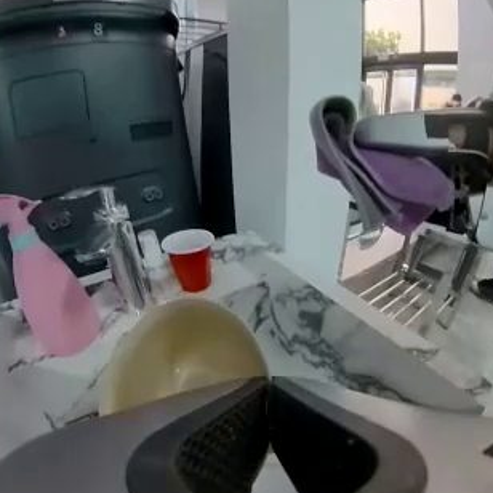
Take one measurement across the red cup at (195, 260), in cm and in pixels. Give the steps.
Physical size ~ 5.5 cm
Endpoints: (170, 260), (210, 260)
Apparent size = 210 - 170 = 40 px
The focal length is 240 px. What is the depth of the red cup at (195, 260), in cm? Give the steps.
Distance from the camera = focal length * physical size / apparent size = 240 * 5.5 / 40 = 33.0 cm
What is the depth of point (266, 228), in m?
0.565
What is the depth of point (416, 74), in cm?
345.4
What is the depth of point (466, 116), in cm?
12.7
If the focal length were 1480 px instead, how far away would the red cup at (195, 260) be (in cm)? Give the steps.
Distance from the camera = focal length * physical size / apparent size = 1480 * 5.5 / 40 = 203.5 cm
